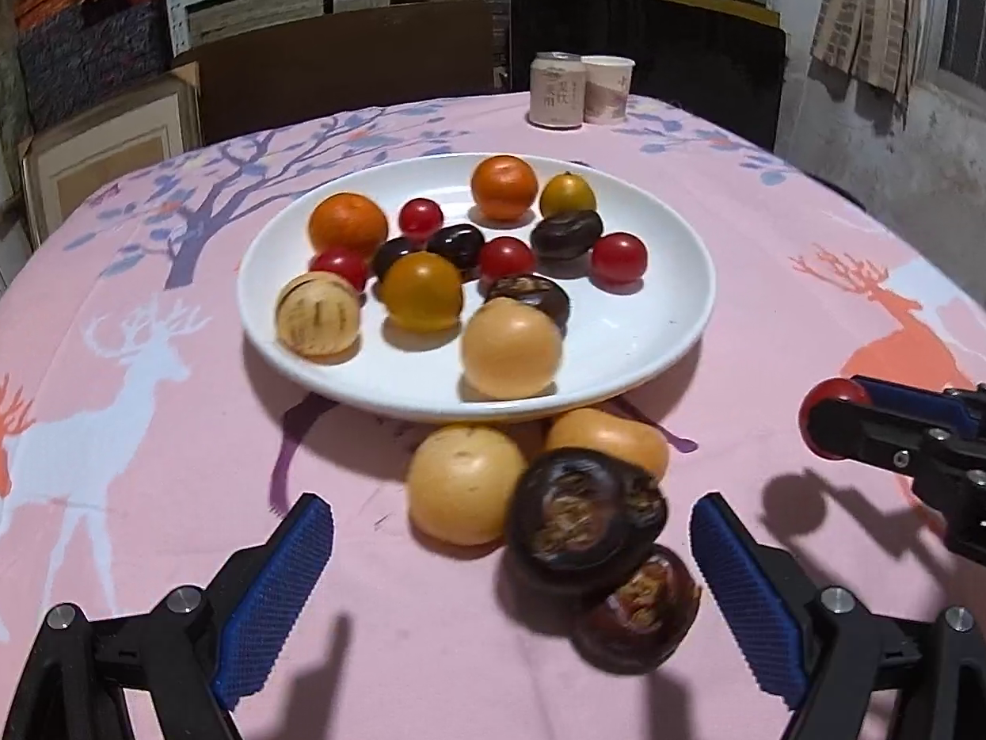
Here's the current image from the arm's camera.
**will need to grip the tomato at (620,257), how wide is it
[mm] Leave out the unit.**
31

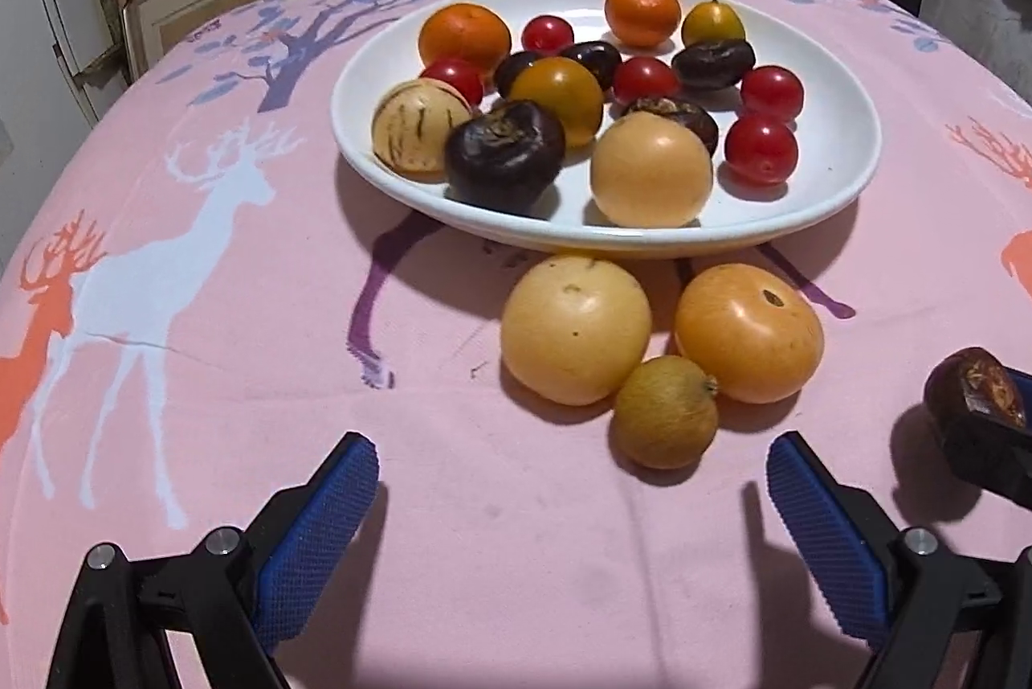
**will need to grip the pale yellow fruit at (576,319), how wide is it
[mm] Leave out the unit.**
39

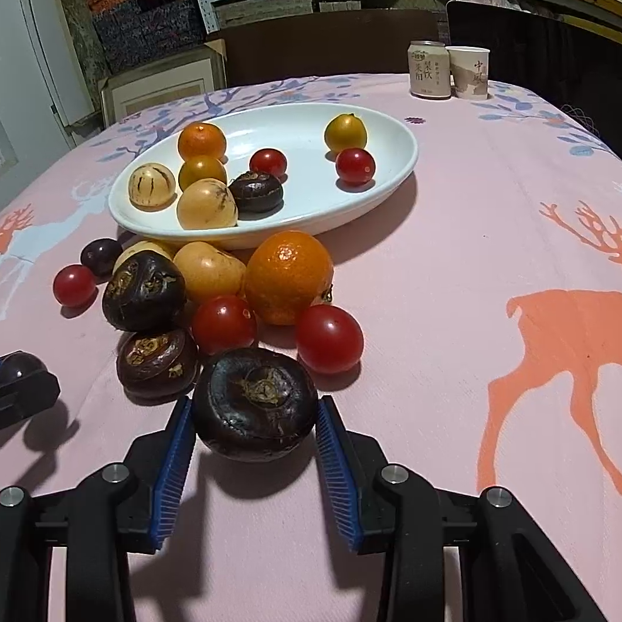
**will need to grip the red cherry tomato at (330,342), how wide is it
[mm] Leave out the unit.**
29

